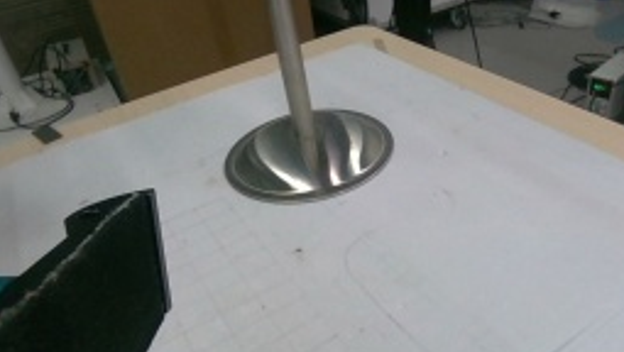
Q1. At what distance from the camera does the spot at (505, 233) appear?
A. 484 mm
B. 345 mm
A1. B

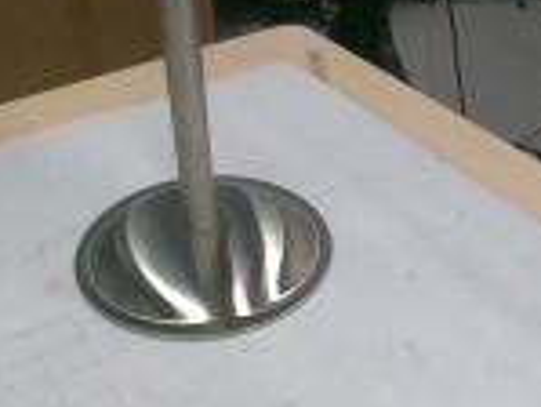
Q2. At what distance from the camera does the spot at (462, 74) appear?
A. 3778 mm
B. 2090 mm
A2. B

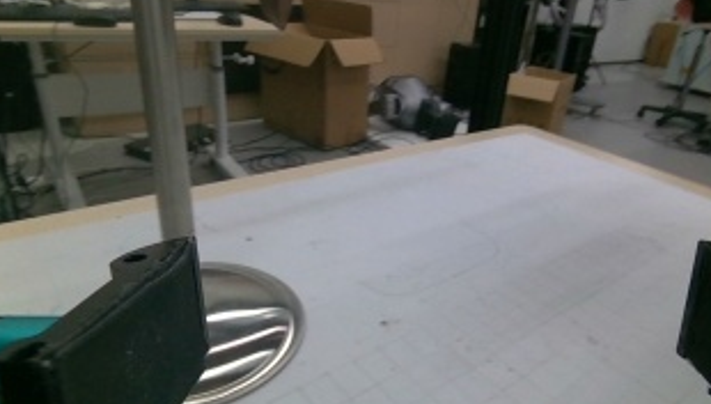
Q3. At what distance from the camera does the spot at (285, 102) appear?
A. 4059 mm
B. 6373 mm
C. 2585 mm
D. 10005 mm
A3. C

